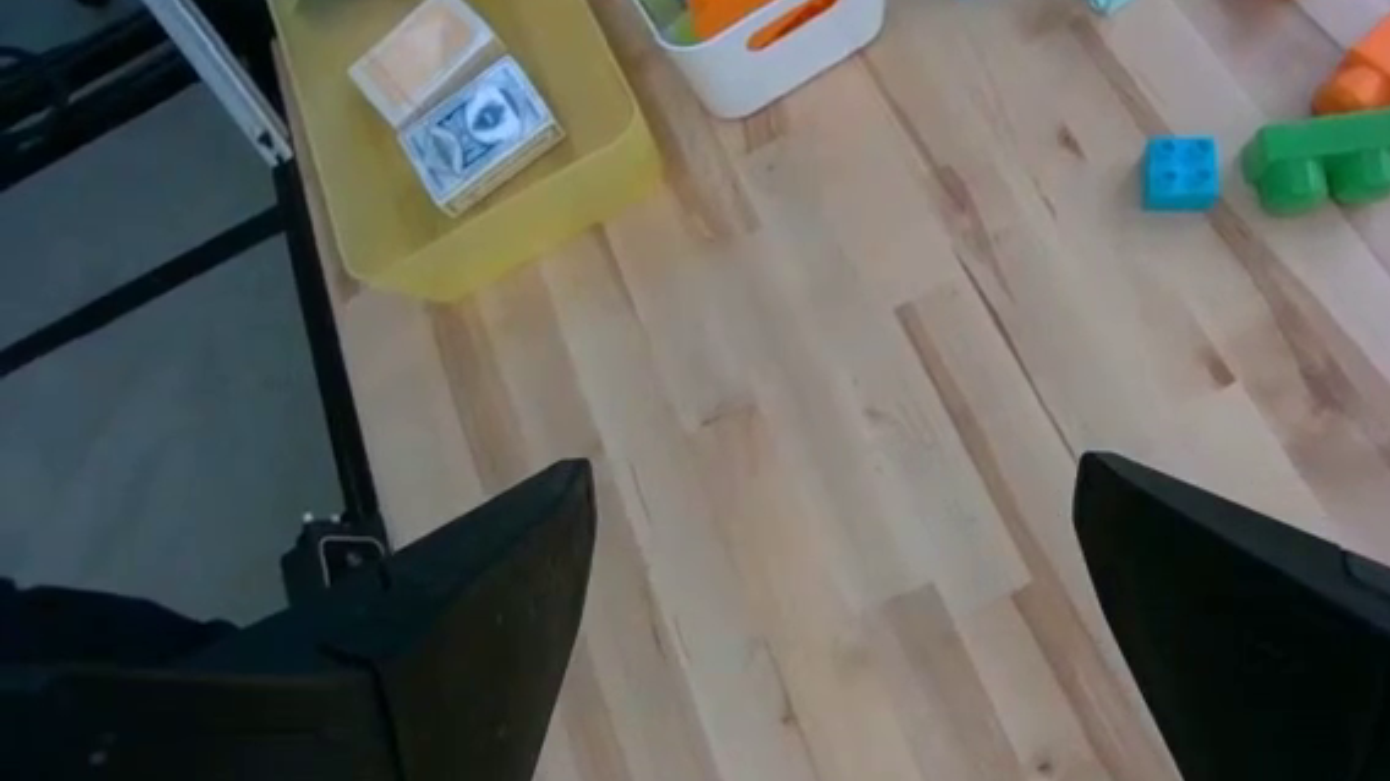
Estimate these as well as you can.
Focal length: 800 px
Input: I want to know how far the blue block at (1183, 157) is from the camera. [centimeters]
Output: around 39.8 centimeters
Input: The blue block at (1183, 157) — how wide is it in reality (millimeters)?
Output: around 34 millimeters
